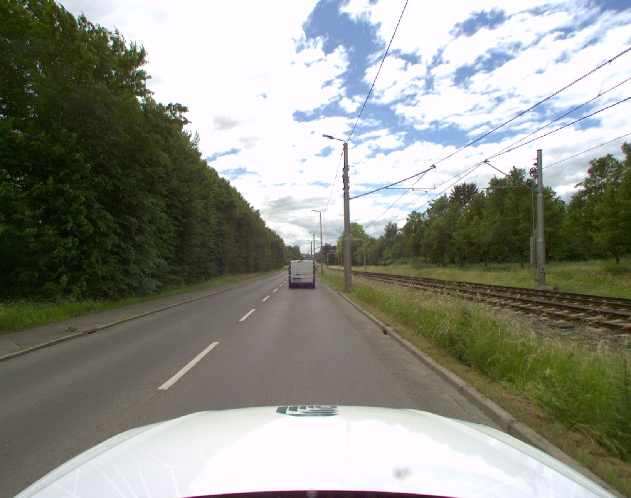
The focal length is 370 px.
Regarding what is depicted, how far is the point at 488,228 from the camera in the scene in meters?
40.2

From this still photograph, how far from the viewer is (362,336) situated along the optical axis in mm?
8157

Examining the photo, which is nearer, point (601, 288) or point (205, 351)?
point (205, 351)

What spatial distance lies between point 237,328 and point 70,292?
10.7 metres

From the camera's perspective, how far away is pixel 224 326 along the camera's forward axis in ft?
31.4

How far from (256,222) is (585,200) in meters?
43.5

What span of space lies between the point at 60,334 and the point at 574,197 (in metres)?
44.3

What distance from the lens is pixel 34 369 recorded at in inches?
233

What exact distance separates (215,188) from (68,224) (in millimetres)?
22374

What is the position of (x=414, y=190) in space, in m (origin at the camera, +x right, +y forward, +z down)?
(5.80, 22.45, -3.40)

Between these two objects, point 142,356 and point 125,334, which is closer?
point 142,356

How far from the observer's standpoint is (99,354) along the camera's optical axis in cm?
675

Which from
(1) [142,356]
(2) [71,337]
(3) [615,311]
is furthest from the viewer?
(3) [615,311]

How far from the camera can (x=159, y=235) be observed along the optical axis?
72.3 feet

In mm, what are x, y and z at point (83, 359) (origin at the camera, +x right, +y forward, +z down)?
(-4150, 6428, 1953)

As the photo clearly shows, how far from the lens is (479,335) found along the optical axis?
5240 mm

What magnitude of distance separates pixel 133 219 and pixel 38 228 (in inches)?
160

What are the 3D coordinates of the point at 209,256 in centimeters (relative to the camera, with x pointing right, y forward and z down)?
(-1046, 3632, 74)

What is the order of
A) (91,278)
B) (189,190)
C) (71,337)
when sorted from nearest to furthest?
(71,337) < (91,278) < (189,190)

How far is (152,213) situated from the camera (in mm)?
21104

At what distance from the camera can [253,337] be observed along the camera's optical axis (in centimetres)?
804

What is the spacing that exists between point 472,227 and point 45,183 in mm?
41830

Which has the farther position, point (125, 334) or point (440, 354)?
point (125, 334)
